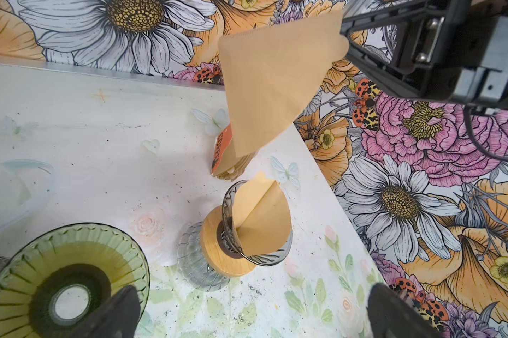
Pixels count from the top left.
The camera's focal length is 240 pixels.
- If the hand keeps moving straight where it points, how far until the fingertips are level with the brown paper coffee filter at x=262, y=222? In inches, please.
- 8.2 in
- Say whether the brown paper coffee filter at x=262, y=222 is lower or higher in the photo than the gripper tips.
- higher
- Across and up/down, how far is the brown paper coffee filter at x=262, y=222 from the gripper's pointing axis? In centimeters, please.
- 1.4 cm to the right and 13.5 cm down
